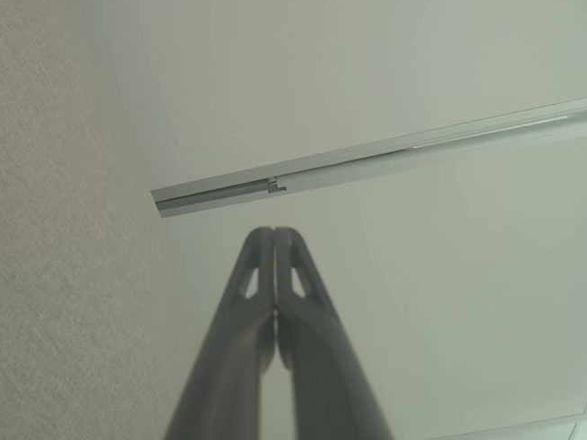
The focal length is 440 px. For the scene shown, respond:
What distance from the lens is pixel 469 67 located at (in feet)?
2.242

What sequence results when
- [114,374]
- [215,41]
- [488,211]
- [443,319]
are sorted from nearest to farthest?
1. [114,374]
2. [215,41]
3. [488,211]
4. [443,319]

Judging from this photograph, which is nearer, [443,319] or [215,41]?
[215,41]

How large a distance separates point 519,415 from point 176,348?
1.166m

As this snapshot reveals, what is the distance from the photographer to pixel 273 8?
0.615 metres

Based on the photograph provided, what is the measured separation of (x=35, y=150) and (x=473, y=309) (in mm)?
941

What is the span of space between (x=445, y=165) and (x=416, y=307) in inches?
13.34

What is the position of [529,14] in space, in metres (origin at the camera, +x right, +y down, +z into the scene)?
(0.354, -0.309, 0.648)

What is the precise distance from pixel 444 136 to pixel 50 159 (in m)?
0.637

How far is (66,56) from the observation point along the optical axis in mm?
319

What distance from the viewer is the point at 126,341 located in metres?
0.311

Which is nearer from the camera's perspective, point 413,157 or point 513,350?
point 413,157

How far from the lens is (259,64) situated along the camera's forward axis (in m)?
0.654

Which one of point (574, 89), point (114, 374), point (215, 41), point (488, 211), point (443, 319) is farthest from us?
point (443, 319)

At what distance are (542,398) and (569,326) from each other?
26.9cm

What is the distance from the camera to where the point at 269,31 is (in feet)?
2.071

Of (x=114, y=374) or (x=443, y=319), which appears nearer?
(x=114, y=374)

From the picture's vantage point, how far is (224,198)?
2.517 feet

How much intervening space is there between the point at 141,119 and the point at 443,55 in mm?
483

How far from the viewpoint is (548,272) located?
936 millimetres

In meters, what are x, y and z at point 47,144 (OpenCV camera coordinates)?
(-0.152, -0.047, 0.263)

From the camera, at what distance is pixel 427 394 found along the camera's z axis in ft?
3.702

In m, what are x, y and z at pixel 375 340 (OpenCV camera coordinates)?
(0.185, 0.272, 0.996)
